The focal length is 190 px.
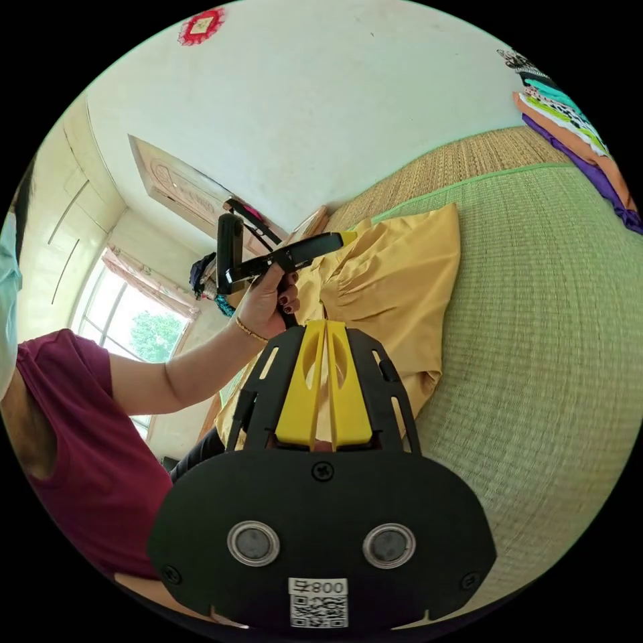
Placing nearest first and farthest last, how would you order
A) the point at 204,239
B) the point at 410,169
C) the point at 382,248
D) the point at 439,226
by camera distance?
the point at 439,226
the point at 382,248
the point at 410,169
the point at 204,239

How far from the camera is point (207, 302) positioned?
3.039 meters

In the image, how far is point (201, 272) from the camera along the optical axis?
2.159 m

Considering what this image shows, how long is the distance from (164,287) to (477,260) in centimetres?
389.5

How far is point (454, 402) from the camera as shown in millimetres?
158

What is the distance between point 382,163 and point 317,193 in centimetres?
41.2

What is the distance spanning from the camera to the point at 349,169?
2.189 ft

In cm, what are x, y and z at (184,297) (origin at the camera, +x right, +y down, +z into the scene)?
(-248.3, -46.3, 277.0)

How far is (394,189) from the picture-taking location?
51.3 centimetres

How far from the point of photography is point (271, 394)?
7.1 centimetres

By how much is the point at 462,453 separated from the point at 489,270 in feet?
0.725

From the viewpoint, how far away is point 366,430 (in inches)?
2.38

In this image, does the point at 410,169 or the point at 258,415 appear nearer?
the point at 258,415

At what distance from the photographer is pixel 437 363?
0.182m

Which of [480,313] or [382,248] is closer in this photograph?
[480,313]

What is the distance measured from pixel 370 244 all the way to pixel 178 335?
3.793m

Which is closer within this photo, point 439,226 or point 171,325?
point 439,226

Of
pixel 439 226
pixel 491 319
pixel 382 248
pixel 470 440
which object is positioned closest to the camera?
pixel 470 440

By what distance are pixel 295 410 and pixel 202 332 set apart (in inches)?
146.89

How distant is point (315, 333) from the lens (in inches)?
4.19

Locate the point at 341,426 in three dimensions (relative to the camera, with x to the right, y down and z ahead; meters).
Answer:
(0.006, 0.037, 0.062)

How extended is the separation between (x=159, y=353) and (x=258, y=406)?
419.3 cm

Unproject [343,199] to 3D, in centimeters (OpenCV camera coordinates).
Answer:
(9.6, -64.3, 85.2)
